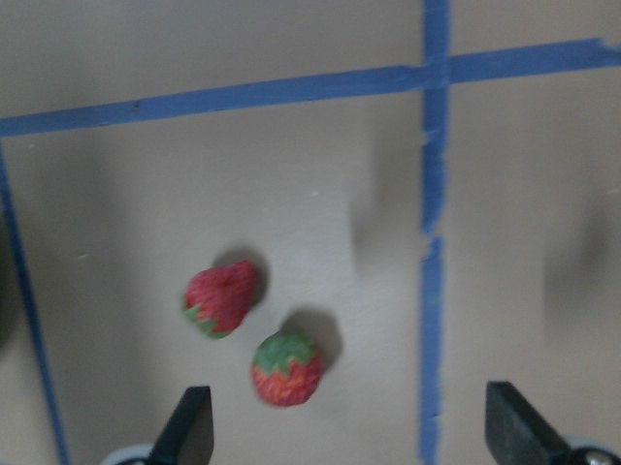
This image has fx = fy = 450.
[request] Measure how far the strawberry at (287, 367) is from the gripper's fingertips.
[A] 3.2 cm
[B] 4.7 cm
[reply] [B] 4.7 cm
